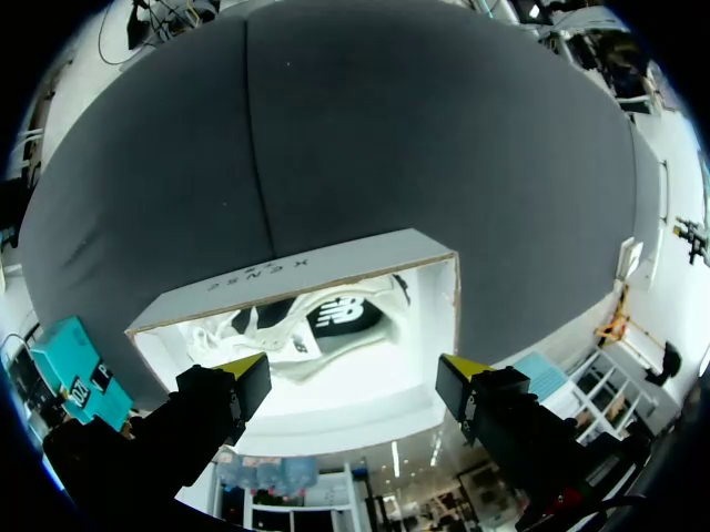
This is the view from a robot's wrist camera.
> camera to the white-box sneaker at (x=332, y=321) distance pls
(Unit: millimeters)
257
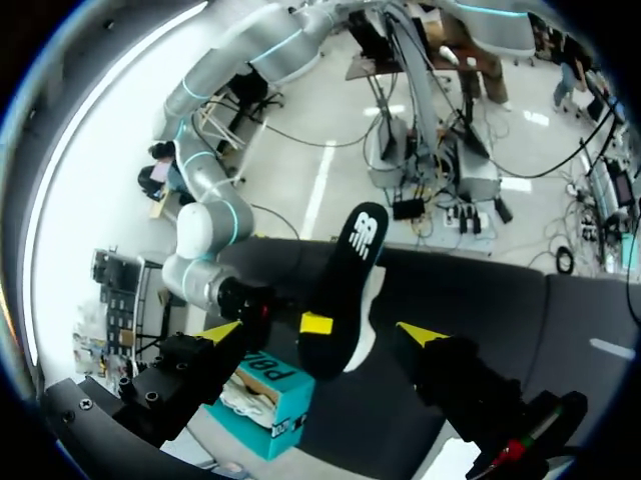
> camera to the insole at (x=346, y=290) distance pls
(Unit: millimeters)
269
